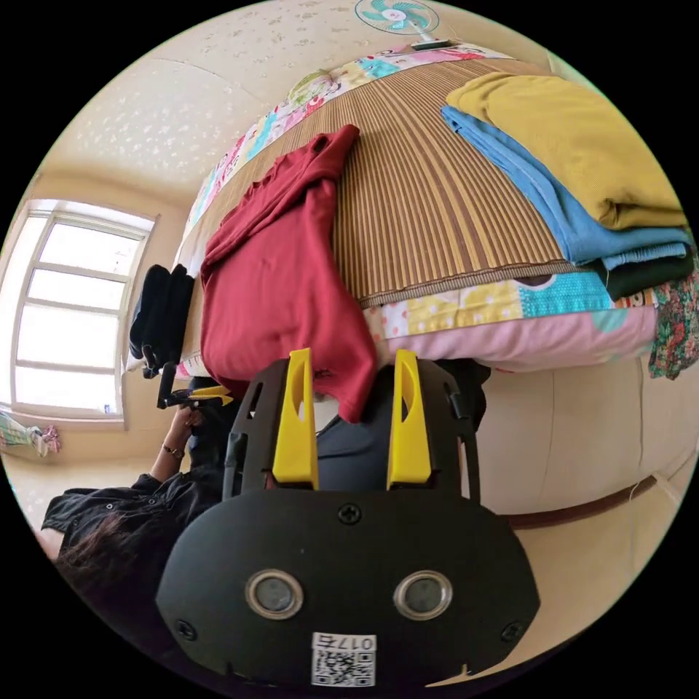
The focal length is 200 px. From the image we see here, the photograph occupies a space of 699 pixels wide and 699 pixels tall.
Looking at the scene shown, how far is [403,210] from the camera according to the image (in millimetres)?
222

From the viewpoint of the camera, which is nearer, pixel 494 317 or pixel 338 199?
pixel 494 317

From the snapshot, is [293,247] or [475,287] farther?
[293,247]

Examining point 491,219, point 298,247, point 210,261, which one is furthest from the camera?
point 210,261

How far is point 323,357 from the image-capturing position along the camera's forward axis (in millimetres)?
239

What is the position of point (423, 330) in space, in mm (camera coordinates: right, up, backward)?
(77, 27, -207)

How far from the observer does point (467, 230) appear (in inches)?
7.07

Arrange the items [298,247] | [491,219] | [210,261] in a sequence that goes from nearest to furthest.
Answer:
[491,219] → [298,247] → [210,261]

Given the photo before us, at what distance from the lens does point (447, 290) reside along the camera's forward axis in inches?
7.64

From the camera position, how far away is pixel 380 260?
0.232m

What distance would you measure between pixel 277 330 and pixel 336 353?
0.096 metres

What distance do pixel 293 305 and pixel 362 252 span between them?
11.6cm

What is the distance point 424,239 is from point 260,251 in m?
0.275

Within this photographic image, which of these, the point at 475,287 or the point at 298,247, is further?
the point at 298,247

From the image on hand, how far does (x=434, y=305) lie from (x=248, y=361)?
0.938 feet

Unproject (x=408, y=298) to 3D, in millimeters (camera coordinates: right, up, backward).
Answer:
(64, 64, -216)

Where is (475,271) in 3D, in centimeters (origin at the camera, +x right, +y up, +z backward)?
(12.6, 8.6, -17.5)

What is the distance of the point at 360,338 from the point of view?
0.228 metres

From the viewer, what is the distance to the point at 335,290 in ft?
0.762

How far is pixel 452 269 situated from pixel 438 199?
0.340 feet

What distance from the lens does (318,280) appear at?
24.4 centimetres

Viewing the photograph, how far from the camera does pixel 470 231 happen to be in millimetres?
178

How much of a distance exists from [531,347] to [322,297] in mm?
245
